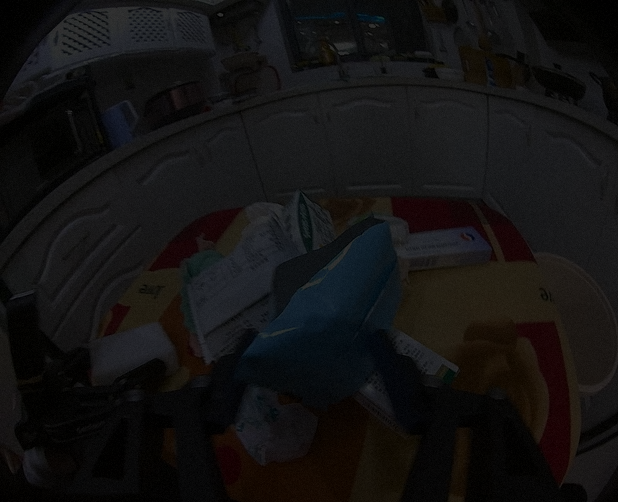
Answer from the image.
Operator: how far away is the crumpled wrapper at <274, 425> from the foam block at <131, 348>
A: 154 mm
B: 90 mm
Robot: A: 154 mm
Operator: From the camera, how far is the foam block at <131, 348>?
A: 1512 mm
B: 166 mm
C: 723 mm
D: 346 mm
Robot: B: 166 mm
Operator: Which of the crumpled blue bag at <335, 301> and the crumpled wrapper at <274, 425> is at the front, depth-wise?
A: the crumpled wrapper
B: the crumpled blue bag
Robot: B: the crumpled blue bag
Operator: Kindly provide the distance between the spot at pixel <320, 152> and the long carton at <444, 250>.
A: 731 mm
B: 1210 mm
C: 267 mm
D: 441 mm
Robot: B: 1210 mm
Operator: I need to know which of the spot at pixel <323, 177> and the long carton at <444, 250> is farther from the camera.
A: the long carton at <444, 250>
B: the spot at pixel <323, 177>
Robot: B: the spot at pixel <323, 177>
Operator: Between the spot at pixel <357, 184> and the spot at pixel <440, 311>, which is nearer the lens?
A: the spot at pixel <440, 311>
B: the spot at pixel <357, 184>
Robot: A: the spot at pixel <440, 311>
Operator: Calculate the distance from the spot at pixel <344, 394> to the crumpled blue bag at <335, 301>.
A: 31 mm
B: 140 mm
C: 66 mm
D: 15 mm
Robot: C: 66 mm
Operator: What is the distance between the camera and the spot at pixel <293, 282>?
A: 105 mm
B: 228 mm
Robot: A: 105 mm
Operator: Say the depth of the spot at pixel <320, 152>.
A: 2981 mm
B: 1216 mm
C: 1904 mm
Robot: B: 1216 mm
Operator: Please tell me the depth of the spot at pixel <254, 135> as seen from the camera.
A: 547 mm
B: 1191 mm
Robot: B: 1191 mm
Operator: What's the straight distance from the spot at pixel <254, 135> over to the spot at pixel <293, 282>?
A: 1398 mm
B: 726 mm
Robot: A: 1398 mm
